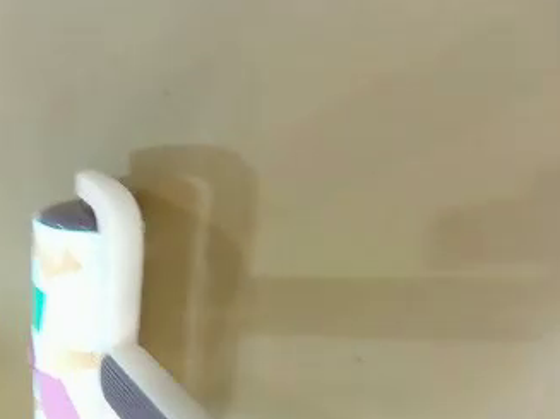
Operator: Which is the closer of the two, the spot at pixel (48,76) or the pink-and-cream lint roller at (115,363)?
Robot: pink-and-cream lint roller at (115,363)
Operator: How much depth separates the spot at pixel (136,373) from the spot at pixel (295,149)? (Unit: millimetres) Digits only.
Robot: 39
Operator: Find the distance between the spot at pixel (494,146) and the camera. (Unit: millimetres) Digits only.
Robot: 223
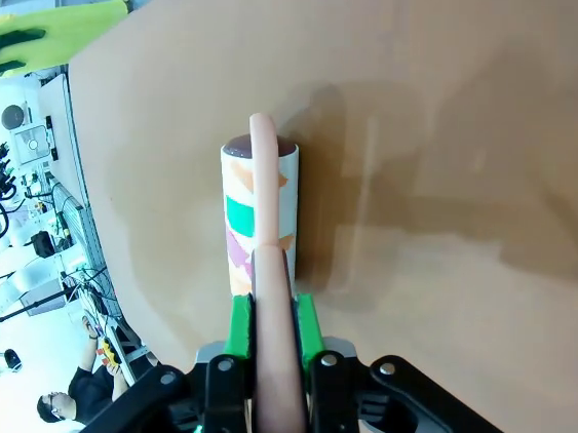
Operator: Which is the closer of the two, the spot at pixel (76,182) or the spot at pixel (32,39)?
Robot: spot at pixel (76,182)
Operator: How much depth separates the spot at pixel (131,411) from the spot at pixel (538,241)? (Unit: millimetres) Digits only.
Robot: 21
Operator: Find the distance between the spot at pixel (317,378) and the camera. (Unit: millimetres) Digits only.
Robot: 128
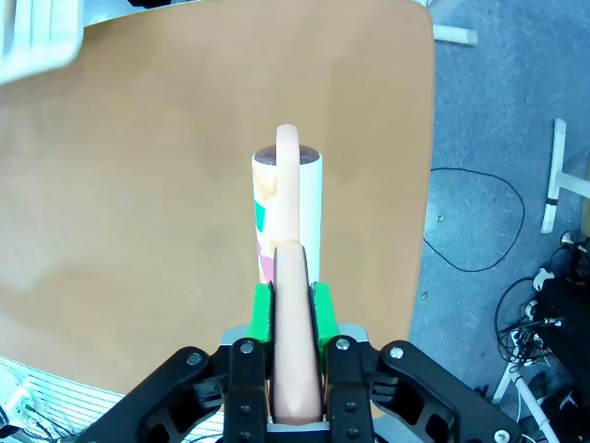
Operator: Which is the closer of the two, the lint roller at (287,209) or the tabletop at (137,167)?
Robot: lint roller
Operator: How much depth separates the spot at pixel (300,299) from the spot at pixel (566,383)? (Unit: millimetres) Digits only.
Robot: 1156
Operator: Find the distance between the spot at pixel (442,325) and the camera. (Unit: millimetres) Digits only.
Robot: 1279
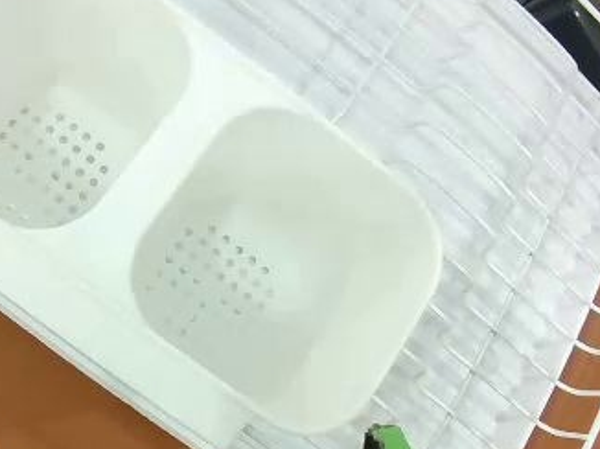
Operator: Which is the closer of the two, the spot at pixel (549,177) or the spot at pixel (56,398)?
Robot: spot at pixel (56,398)
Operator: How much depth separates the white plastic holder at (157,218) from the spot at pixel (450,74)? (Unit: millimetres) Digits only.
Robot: 88
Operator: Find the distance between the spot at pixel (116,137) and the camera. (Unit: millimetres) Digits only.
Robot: 304
